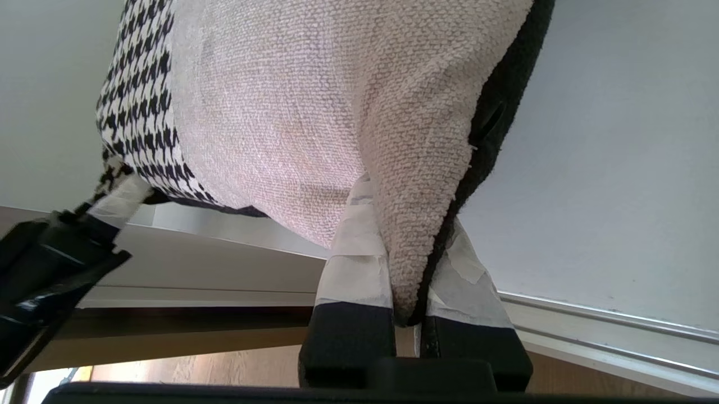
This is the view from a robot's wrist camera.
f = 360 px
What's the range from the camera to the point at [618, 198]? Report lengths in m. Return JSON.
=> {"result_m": 0.526}
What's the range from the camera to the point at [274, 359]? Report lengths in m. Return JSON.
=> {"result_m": 1.018}
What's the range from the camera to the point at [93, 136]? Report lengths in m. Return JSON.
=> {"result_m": 0.451}
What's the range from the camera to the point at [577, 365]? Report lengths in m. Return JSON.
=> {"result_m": 0.584}
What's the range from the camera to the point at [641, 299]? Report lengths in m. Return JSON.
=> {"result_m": 0.491}
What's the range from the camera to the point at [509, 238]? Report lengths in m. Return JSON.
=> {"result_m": 0.618}
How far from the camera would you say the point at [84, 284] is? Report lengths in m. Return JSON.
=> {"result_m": 0.330}
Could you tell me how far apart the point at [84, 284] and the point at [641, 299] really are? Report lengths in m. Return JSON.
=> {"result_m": 0.665}
